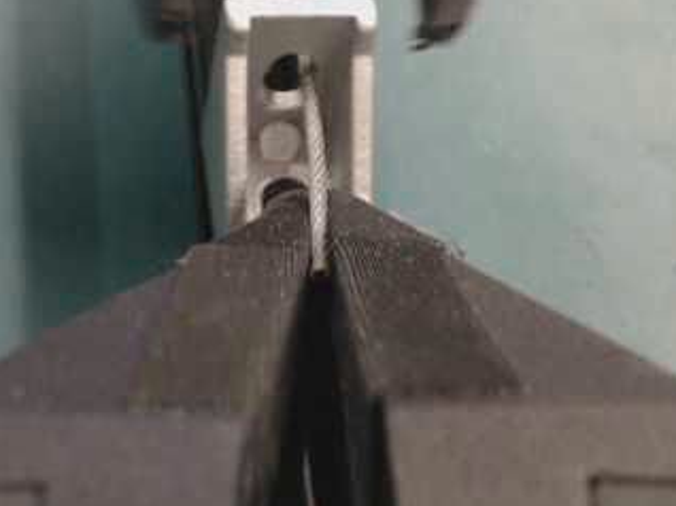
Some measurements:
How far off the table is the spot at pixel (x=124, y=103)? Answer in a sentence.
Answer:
It's 0.0 centimeters up.
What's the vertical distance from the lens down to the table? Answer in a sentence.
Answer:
It's 17.8 centimeters up.
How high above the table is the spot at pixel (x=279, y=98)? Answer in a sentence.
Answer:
Its height is 4.7 centimeters.
